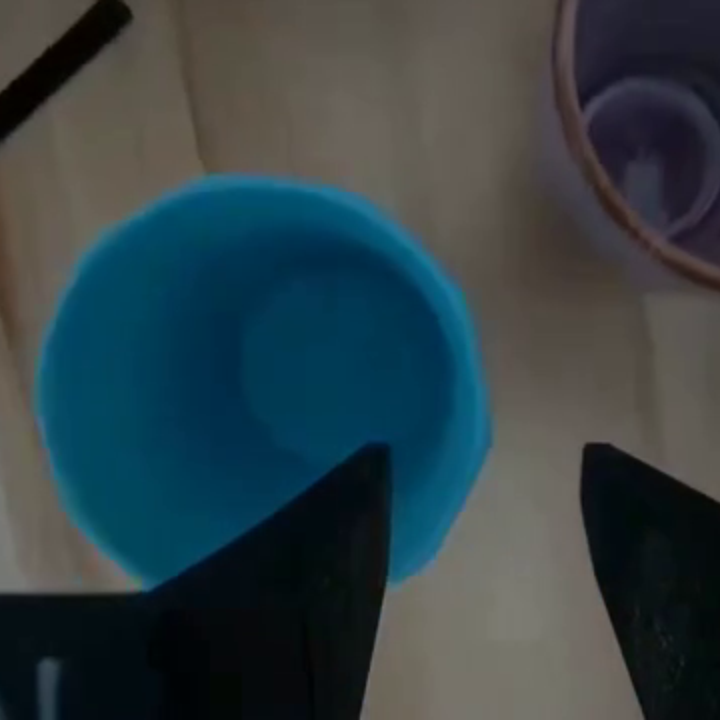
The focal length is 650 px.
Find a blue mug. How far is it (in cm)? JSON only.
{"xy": [261, 417], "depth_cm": 20.8}
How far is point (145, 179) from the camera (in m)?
0.210
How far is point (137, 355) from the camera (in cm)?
14.5
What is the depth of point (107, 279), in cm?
12.4
